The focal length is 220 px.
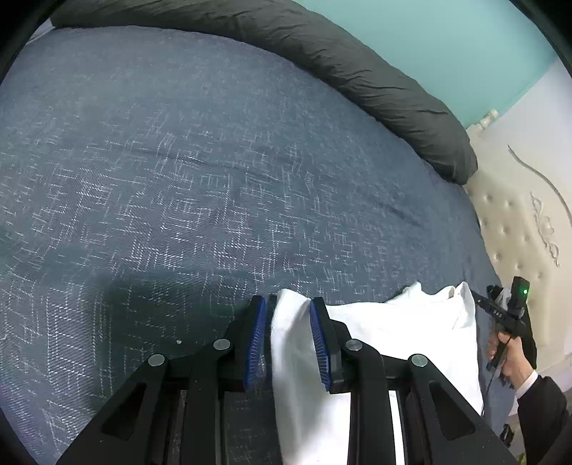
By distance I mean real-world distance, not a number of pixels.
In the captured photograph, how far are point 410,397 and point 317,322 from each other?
0.056 metres

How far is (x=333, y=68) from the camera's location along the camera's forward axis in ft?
1.292

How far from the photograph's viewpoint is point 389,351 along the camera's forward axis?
157mm

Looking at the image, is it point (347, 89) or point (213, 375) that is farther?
point (347, 89)

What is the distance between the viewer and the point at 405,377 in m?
0.060

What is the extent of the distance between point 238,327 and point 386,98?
63.6cm

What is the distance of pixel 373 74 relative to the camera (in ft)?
1.360

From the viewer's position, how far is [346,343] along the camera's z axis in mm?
78

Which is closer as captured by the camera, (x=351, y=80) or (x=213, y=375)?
(x=213, y=375)

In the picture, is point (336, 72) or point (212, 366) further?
point (336, 72)

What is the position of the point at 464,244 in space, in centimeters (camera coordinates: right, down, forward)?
(47.6, 0.1, 44.3)

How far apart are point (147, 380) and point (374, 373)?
0.075m

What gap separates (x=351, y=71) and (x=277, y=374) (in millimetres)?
602

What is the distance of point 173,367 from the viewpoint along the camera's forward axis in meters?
0.063

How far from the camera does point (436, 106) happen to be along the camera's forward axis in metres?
0.514

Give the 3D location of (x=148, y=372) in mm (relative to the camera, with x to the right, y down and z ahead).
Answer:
(-47, 44, 54)

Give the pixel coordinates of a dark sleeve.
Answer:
(543,404)

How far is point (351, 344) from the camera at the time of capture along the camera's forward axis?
7.6 cm

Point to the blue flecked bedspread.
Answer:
[200,186]
